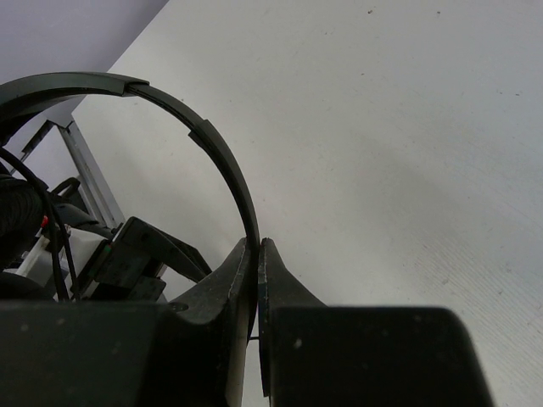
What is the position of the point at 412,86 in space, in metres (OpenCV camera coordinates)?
(0.174, -0.150, 0.408)

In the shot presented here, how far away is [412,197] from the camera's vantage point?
37.1 centimetres

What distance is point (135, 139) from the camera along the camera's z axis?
611 mm

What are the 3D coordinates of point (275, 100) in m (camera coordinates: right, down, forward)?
(0.005, -0.161, 0.495)

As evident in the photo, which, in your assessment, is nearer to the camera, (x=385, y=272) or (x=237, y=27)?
(x=385, y=272)

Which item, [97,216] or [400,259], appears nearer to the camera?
[400,259]

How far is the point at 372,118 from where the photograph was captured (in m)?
0.419

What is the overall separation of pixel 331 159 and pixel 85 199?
45.6 centimetres

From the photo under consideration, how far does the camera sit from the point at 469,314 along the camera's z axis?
31.7 cm

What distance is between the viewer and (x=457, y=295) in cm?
32.6

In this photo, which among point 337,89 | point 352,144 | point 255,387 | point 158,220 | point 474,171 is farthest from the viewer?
point 158,220

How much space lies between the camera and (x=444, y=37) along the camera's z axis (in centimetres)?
40.8

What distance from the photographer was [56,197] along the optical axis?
0.366 m

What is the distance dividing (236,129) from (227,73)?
0.115m

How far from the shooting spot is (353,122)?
42.9 cm

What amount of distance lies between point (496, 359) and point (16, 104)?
38.7 centimetres

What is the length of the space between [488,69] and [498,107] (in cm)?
5.0

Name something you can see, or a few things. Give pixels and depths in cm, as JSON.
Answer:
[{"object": "thin headband", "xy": [216, 153], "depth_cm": 11.7}]
